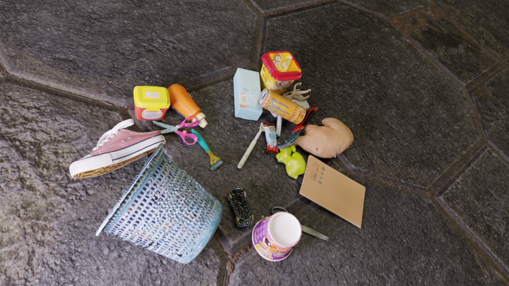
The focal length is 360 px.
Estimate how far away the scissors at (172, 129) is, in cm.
99.5
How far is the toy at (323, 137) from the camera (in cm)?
113.0
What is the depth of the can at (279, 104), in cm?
111.2
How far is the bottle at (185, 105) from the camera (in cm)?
103.8
